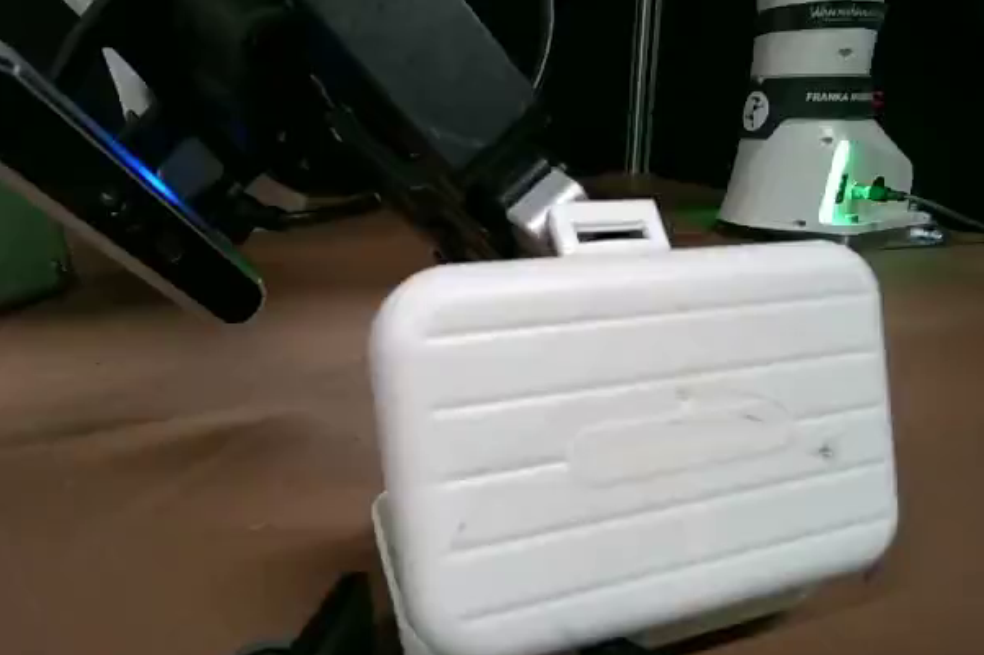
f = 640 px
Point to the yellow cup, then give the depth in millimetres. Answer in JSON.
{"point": null, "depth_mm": null}

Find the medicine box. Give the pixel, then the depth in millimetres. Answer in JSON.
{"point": [633, 453], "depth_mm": 110}

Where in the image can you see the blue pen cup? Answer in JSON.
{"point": null}

